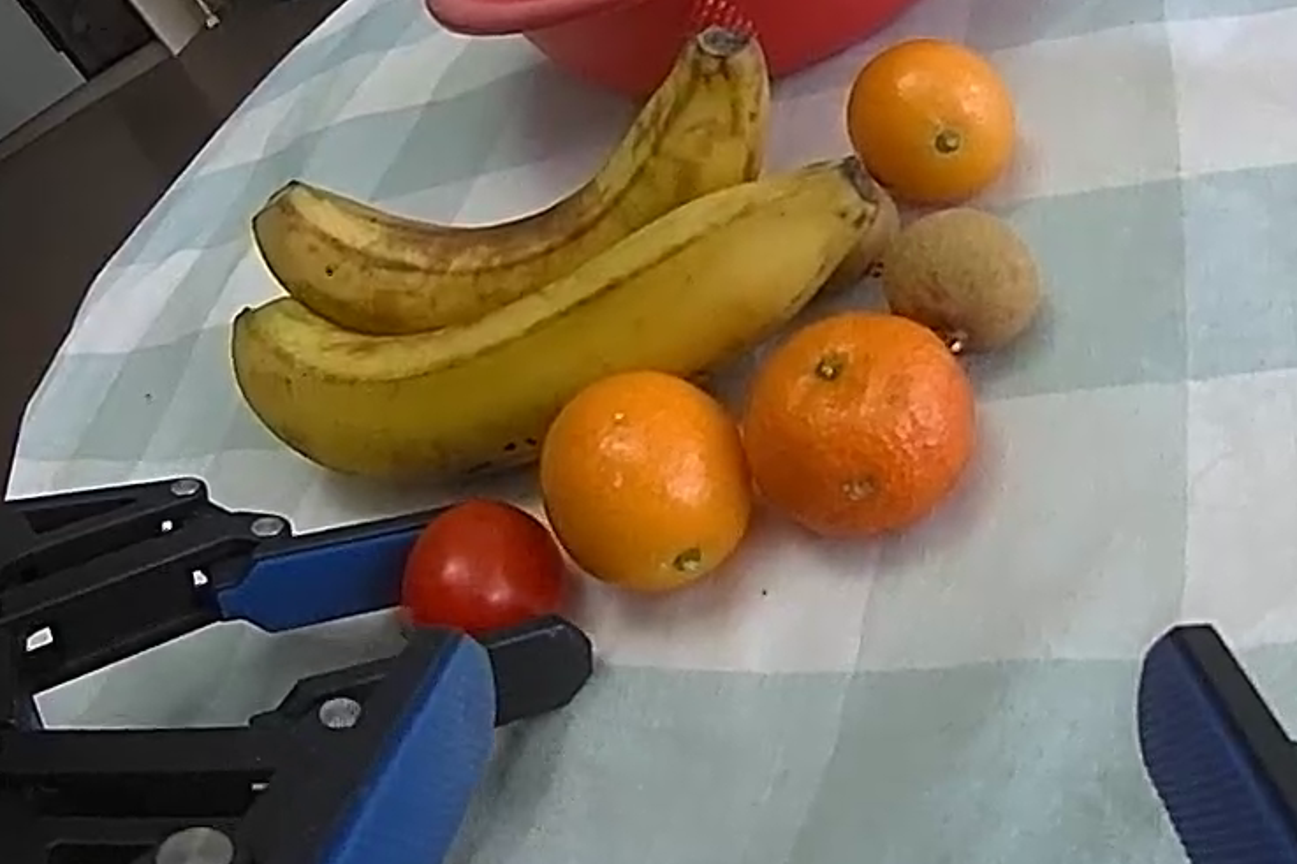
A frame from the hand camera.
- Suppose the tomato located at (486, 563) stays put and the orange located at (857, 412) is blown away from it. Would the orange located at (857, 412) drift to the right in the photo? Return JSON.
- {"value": "yes"}
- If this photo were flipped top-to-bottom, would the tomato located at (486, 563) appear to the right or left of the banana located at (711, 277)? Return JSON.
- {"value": "left"}
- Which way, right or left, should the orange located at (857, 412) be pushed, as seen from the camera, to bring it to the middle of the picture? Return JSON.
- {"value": "left"}
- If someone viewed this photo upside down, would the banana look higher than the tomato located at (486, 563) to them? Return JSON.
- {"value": "no"}
